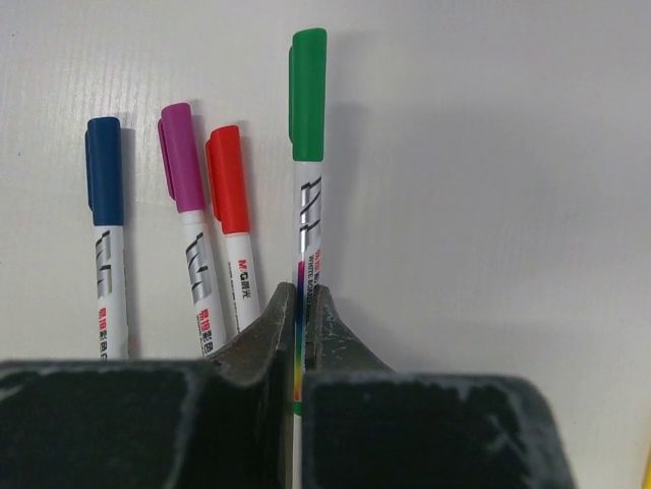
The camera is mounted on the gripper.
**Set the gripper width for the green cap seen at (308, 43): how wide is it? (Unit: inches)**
0.5 in

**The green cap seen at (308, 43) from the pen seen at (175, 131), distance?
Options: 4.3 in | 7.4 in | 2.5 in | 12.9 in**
2.5 in

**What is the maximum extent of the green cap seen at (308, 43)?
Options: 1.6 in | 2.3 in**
1.6 in

